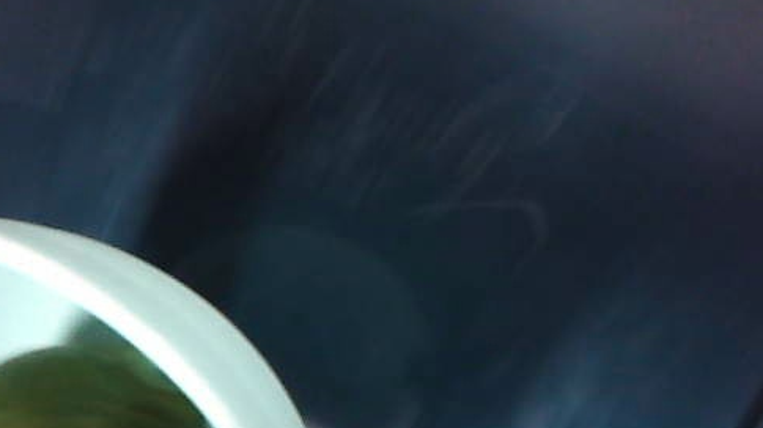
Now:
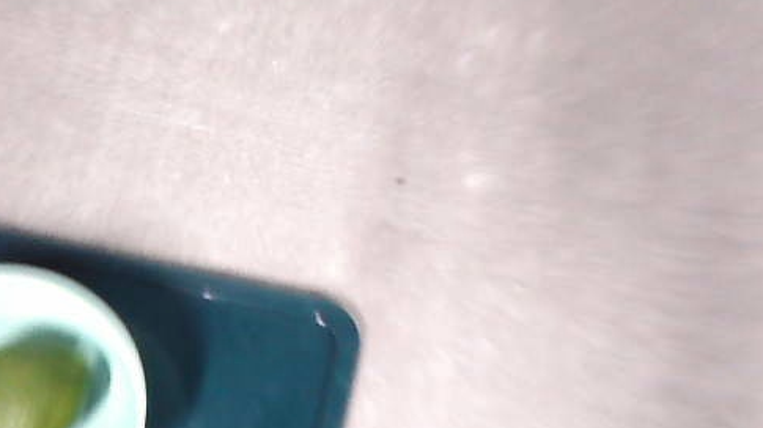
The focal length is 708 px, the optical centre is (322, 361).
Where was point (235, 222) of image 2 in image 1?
out of view
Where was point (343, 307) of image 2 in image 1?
out of view
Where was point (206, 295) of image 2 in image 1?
out of view
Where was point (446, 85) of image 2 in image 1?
out of view
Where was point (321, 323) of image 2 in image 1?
out of view
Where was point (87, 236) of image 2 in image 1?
out of view
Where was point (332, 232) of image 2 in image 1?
out of view
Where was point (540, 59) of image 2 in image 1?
out of view
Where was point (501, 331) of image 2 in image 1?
out of view
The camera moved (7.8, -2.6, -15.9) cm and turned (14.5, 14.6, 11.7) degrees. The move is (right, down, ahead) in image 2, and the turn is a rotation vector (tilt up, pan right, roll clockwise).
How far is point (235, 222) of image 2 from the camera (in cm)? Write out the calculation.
In image 1: out of view, so can't triangulate
Depth by eye ≈ 36.8 cm
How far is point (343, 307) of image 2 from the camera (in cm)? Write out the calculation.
In image 1: out of view, so can't triangulate
Depth by eye ≈ 36.7 cm
